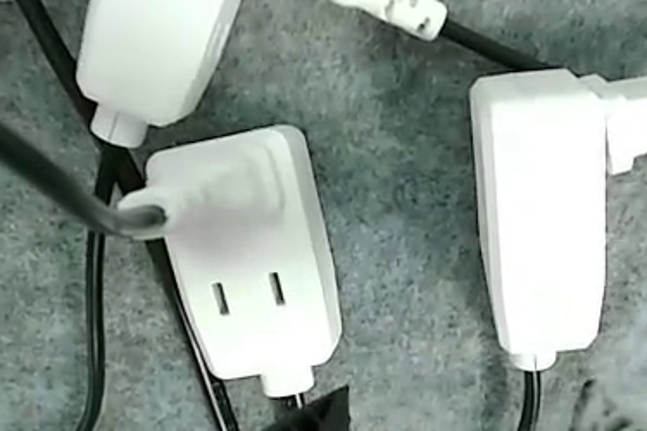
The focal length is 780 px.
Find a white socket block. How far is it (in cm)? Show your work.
Pixel: (251, 256)
Opposite edges: (221, 138), (280, 397)
Span in pixels = √((280 - 221)² + (397 - 138)²) = 266 px
Physical span ≈ 5.7 cm
Depth = focal length × physical span / span in pixels = 780 × 5.7 / 266 = 16.7 cm
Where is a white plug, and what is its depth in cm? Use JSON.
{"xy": [542, 224], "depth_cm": 13.5}
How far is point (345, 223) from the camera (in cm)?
17.0
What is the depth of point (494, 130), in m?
0.130
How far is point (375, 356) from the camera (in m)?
0.178
